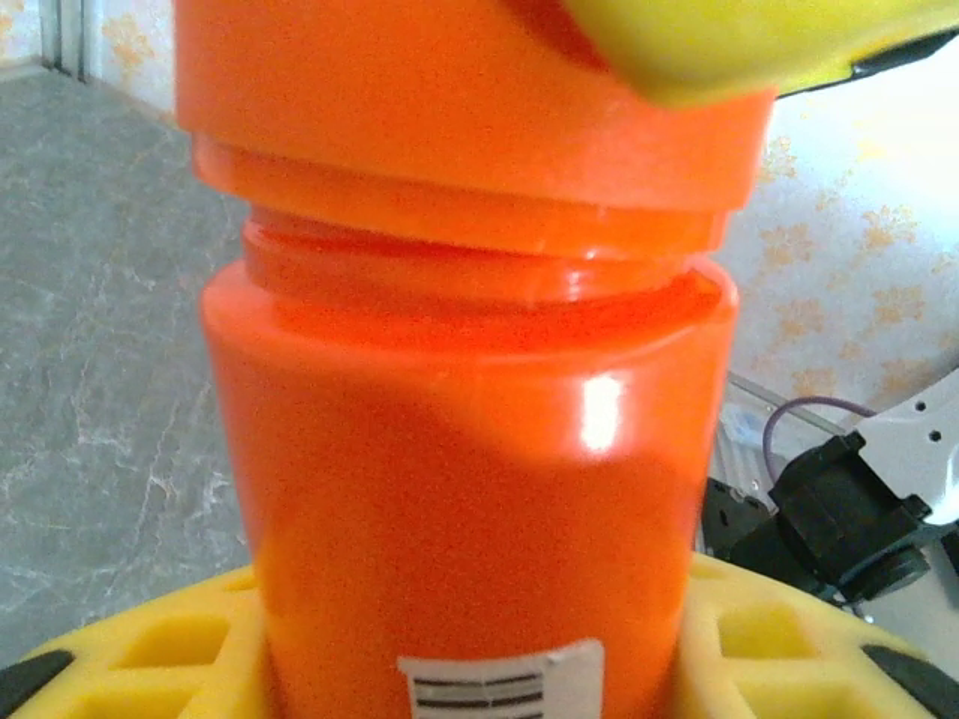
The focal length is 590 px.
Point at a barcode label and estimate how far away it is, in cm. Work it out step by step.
Position in the image: (550, 685)
Opposite edges: (408, 679), (603, 679)
Apparent size = 603 - 408 = 195 px
Actual size: about 1.9 cm
Distance from the camera = focal length * actual size / apparent size = 590 * 1.9 / 195 = 5.7 cm
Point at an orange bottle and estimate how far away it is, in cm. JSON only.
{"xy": [468, 325], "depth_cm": 4.8}
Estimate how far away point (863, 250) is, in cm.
59.9
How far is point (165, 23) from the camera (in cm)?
59.8
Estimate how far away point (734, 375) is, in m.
0.70
